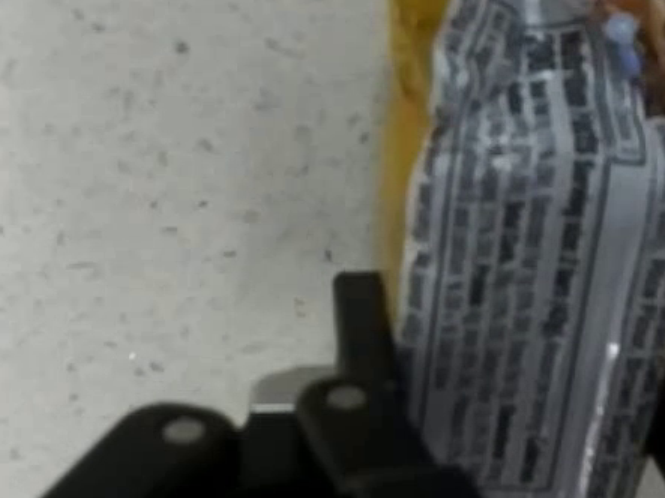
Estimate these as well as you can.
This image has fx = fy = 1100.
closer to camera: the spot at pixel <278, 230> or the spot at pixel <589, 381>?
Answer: The spot at pixel <589, 381>
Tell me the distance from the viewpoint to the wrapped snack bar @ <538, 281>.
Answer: 0.136 metres
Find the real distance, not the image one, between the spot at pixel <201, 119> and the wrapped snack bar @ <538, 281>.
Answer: 0.064 metres
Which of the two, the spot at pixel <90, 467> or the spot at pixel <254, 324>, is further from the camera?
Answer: The spot at pixel <254, 324>
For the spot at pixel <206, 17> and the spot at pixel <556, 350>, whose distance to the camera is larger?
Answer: The spot at pixel <206, 17>
